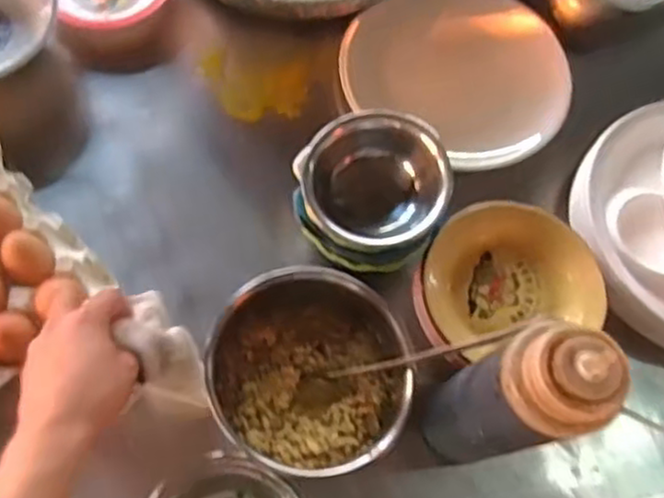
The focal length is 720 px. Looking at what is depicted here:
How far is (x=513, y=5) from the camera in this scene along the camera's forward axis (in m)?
0.82

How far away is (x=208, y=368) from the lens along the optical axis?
0.54 metres

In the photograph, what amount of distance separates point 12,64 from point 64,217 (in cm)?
19.4

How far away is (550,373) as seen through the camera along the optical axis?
17.55 inches

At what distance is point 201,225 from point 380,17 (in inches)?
11.90

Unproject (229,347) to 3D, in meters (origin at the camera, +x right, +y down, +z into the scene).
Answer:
(-0.087, 0.081, 0.581)

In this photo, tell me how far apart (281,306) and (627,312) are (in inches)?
12.83

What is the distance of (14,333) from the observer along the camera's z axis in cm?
56.8

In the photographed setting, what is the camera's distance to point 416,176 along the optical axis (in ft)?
2.10

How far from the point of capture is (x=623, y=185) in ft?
2.39

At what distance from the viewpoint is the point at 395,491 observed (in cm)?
63.8

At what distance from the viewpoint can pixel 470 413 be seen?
21.57 inches

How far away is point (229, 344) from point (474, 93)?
407mm

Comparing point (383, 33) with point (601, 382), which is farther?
point (383, 33)

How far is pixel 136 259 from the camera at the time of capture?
0.67m

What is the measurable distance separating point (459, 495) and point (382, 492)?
2.54 inches

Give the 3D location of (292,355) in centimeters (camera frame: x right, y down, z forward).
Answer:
(-3.6, 8.8, 59.1)

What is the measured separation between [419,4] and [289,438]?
0.49 meters

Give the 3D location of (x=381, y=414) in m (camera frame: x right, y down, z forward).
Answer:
(0.035, 0.134, 0.594)
